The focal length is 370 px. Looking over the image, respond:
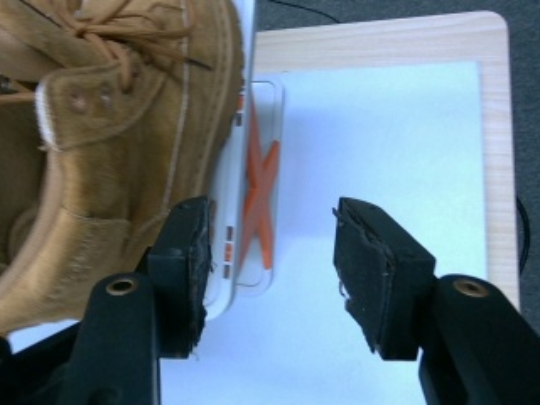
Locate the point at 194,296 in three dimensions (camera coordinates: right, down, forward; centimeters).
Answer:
(-1.6, 2.0, 7.7)

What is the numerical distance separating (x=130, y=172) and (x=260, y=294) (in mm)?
289

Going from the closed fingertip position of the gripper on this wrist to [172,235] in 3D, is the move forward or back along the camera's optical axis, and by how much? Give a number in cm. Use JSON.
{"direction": "back", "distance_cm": 3.4}

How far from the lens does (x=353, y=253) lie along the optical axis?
91mm

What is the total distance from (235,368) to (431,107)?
0.362m

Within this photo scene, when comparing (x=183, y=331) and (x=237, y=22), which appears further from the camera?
(x=237, y=22)

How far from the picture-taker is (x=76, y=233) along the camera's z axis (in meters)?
0.128

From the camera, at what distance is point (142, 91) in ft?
0.554

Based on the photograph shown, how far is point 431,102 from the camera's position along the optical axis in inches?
16.30

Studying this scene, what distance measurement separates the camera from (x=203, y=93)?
0.222 metres

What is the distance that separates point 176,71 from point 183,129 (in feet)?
0.105

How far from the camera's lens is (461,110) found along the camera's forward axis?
0.408m

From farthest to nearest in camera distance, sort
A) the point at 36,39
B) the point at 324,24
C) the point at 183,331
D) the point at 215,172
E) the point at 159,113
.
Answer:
1. the point at 324,24
2. the point at 215,172
3. the point at 159,113
4. the point at 36,39
5. the point at 183,331

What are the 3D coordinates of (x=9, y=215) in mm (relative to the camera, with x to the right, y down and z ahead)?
(-142, 7, 188)

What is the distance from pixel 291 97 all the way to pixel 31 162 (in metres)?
0.306

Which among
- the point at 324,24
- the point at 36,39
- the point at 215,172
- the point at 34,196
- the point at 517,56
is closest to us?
the point at 36,39

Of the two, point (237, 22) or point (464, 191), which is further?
point (464, 191)

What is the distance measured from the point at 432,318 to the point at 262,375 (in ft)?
1.238

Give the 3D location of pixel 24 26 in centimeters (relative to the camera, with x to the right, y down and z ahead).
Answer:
(-7.9, -5.7, 11.2)

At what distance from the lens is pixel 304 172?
0.427 metres

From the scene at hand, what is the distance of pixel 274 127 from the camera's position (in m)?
0.429

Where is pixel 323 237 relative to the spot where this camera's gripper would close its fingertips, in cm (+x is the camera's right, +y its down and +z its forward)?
(5.8, 3.2, 30.2)

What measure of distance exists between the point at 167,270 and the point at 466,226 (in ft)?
1.279

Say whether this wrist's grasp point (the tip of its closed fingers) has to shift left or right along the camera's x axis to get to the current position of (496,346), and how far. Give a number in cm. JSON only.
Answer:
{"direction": "right", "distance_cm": 3.4}

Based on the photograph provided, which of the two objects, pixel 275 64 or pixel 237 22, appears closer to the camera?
pixel 237 22

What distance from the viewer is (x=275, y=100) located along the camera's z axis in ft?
1.424

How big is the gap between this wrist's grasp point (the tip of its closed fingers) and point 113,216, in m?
0.070
